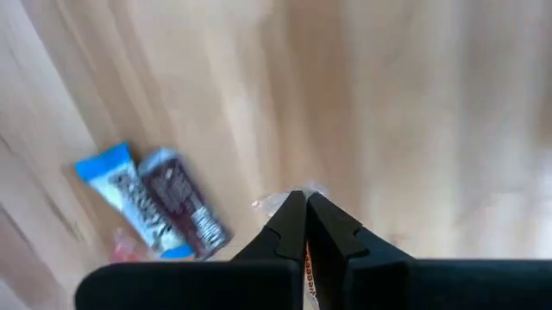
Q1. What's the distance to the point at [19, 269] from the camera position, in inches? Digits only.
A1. 8.8

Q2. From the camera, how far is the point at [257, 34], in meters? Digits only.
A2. 0.152

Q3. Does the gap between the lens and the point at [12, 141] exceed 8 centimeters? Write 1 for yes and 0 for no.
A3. 1

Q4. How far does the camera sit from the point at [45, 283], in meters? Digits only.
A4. 0.231

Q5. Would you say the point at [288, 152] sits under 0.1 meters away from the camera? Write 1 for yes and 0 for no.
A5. 0

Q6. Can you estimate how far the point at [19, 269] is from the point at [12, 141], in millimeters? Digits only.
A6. 118

